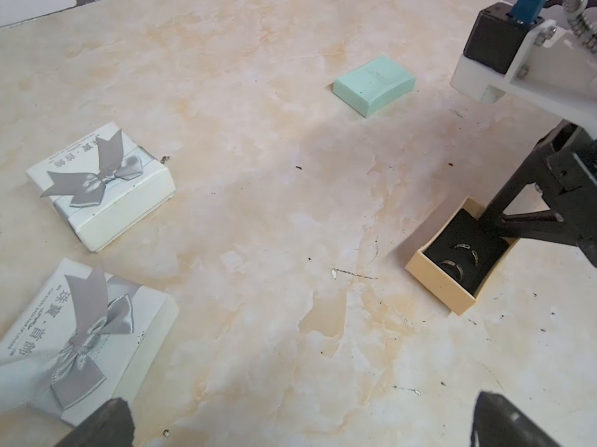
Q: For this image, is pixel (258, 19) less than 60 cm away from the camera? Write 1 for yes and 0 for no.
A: 1
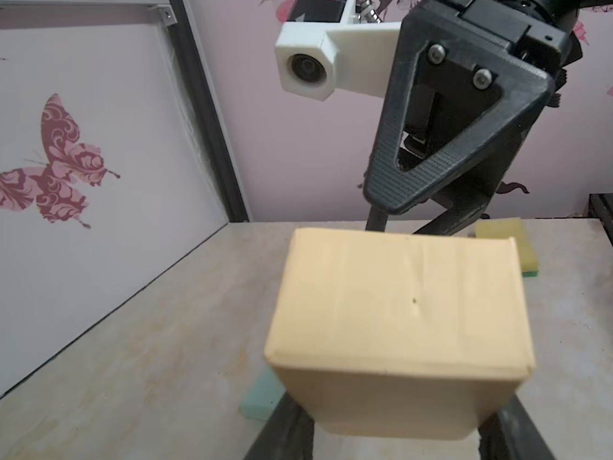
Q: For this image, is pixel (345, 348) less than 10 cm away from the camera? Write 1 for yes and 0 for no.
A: 1
